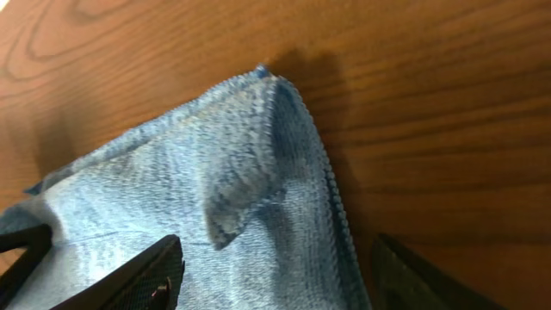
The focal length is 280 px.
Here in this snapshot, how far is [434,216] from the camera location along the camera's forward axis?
9.1cm

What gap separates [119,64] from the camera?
0.678 ft

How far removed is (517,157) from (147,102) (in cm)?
18.8

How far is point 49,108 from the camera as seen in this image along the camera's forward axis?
10.87 inches

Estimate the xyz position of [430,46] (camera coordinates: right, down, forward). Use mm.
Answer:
(53, -36, 94)

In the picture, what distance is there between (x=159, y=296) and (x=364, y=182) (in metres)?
0.078

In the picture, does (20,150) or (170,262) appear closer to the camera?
(170,262)

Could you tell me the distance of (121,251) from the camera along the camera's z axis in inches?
6.99

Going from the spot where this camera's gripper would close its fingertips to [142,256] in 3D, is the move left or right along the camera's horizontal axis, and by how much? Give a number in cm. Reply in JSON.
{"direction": "left", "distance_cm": 3.6}

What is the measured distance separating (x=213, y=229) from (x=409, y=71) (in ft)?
0.306

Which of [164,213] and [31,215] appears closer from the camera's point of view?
[164,213]

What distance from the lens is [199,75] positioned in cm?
15.7

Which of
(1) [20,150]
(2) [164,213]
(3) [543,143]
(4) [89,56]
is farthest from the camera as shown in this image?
(1) [20,150]

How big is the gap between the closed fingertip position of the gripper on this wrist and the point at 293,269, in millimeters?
21

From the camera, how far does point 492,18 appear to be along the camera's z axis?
3.36 inches

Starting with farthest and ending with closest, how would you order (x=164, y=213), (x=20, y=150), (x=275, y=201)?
(x=20, y=150)
(x=164, y=213)
(x=275, y=201)

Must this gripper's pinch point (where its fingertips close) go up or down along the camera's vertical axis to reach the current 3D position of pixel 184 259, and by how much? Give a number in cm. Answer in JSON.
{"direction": "down", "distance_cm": 2.1}

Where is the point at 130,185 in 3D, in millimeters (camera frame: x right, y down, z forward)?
(-77, 17, 150)

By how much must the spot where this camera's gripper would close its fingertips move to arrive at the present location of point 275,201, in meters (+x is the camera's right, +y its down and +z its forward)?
(0.001, -0.015, 0.020)

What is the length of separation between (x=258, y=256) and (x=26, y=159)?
1.064ft

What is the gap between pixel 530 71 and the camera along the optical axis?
0.261 ft

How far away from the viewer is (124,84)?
20.1cm

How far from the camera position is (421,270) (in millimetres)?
70

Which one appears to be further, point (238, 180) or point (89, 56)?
point (89, 56)

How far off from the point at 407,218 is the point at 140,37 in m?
0.199

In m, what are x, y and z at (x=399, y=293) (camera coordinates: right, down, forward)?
(0.033, 0.036, 0.072)

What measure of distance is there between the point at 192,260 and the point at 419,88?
129 millimetres
